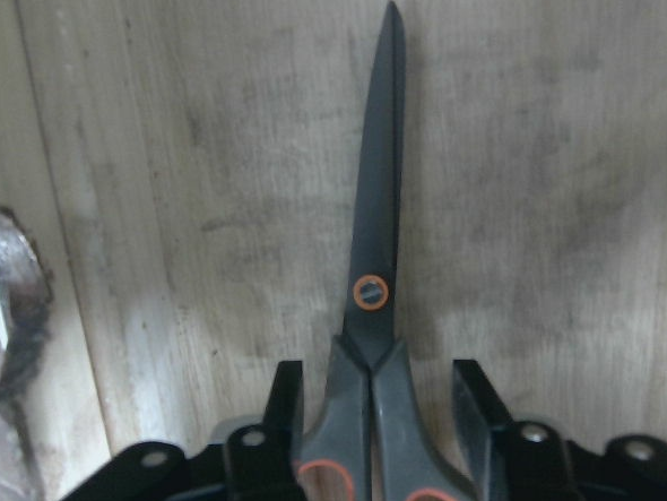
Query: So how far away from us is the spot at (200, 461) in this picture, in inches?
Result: 4.1
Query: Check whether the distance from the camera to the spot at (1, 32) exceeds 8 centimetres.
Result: Yes.
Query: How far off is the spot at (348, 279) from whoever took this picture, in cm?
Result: 15.8
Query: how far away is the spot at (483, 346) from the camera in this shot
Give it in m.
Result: 0.172
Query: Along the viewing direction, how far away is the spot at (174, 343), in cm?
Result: 16.9
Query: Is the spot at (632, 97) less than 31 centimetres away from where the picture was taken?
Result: Yes.
